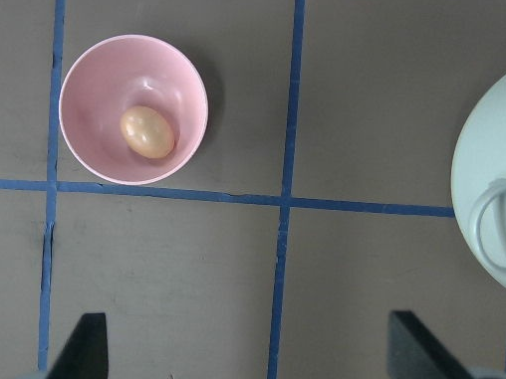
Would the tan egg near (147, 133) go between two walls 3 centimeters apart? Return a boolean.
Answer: False
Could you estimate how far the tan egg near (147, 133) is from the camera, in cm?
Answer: The depth is 42.9 centimeters.
